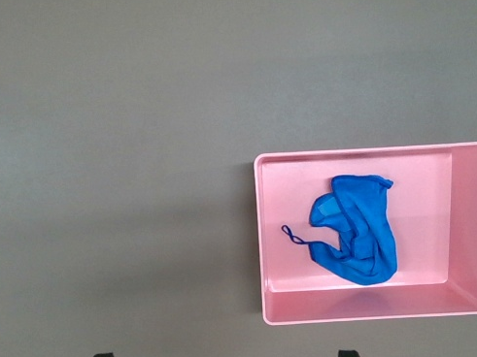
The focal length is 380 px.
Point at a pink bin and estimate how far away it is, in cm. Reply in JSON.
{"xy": [442, 193], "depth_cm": 59.5}
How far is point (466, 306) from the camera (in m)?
0.550
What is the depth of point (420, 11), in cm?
54.8
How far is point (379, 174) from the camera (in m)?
0.591
